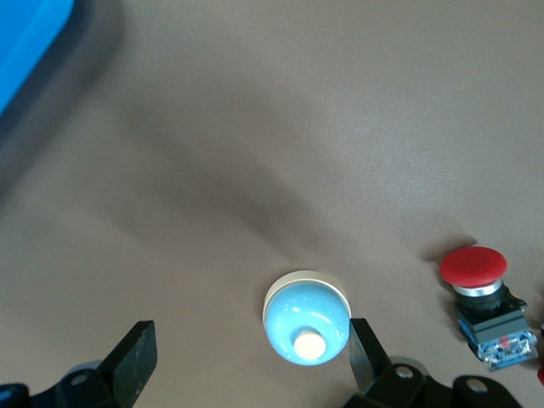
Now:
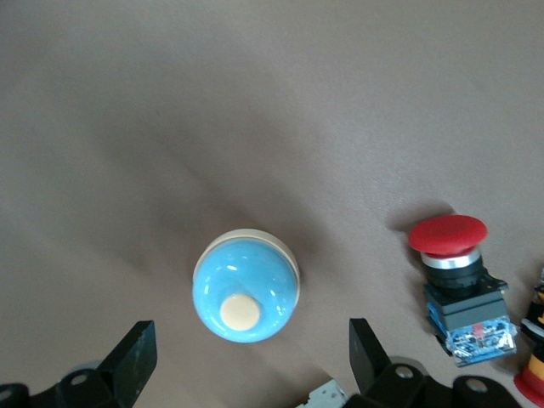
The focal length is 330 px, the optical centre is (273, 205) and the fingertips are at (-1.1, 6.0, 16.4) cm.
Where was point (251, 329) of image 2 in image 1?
[320, 357]
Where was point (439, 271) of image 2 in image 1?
[469, 298]
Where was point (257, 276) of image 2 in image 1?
[318, 314]
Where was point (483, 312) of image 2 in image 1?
[507, 327]
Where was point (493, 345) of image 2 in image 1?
[517, 352]
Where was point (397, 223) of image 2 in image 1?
[428, 254]
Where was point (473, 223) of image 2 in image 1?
[494, 257]
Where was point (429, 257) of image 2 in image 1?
[459, 287]
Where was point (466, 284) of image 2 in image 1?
[491, 307]
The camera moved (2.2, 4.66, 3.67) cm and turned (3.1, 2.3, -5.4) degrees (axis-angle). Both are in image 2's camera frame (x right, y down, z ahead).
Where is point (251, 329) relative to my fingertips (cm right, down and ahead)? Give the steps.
Same point in image 1: (320, 357)
Lens distortion: small
With the camera's turn undone = (320, 357) rotated by (-3.1, -2.3, 5.4) degrees = (292, 382)
Shift in y = 382 - 329 = 53 px
Pixels from centre = 382 - 205 = 177 px
Depth = (focal length × move down - pixels from centre × move ahead) / shift = (330 × 4.66 - 177 × 3.67) / 53 = (1537.8 - 649.59) / 53 = 888.21 / 53 = 16.8 cm
Right of the camera = (x - centre x) × depth / focal length = (251 - 273) × 16.8 / 330 = -1.1 cm
Down from the camera = (y - centre y) × depth / focal length = (329 - 205) × 16.8 / 330 = 6.3 cm
Offset = (right, down, depth) - fingertips = (-1.1, 6.3, 16.8) - (-1.1, 6.0, 16.4) = (0.0, 0.3, 0.4) cm
Between the fingers? yes
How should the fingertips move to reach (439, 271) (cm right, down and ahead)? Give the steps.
Same point in image 1: (469, 298)
Lens distortion: small
With the camera's turn undone = (469, 298) rotated by (-3.1, -2.3, 5.4) degrees = (445, 333)
Shift in y = 333 - 271 = 62 px
Pixels from centre = 333 - 205 = 128 px
Depth = (focal length × move down - pixels from centre × move ahead) / shift = (330 × 4.66 - 128 × 3.67) / 62 = (1537.8 - 469.76) / 62 = 1068.04 / 62 = 17.2 cm
Right of the camera = (x - centre x) × depth / focal length = (439 - 273) × 17.2 / 330 = 8.7 cm
Down from the camera = (y - centre y) × depth / focal length = (271 - 205) × 17.2 / 330 = 3.4 cm
Offset = (right, down, depth) - fingertips = (8.7, 3.4, 17.2) - (-1.1, 6.0, 16.4) = (9.8, -2.6, 0.8) cm
Between the fingers? no
